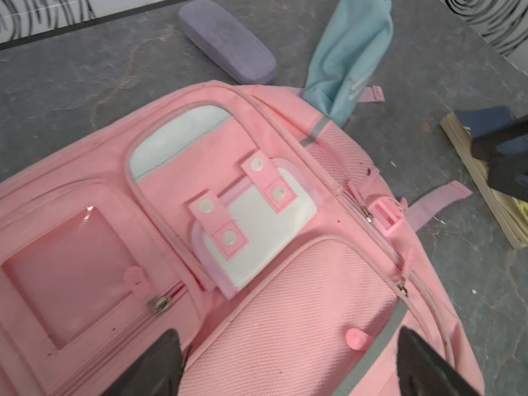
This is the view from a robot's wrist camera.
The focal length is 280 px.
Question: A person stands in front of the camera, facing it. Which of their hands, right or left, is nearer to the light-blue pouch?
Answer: Left.

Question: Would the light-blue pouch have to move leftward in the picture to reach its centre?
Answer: Yes.

